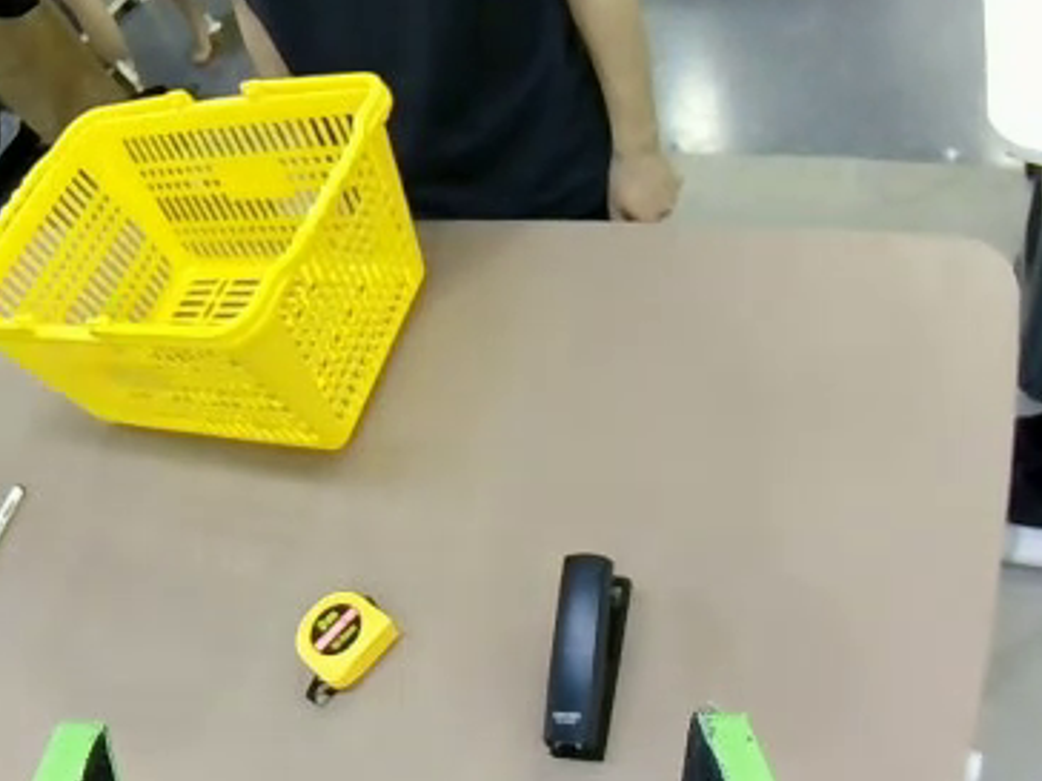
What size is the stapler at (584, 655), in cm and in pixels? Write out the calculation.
Actual size ≈ 12.0 cm
Edge pixels: (570, 759), (599, 556)
Size in pixels = √((599 − 570)² + (759 − 556)²) = 205 px
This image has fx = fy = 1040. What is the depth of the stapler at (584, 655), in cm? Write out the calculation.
Distance = focal length × actual size / size in pixels = 1040 × 12.0 / 205 = 60.9 cm
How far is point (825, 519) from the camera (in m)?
0.608
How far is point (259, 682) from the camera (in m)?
0.707
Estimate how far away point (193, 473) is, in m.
0.851
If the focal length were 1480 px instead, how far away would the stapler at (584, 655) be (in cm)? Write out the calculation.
Distance = focal length × actual size / size in pixels = 1480 × 12.0 / 205 = 86.6 cm
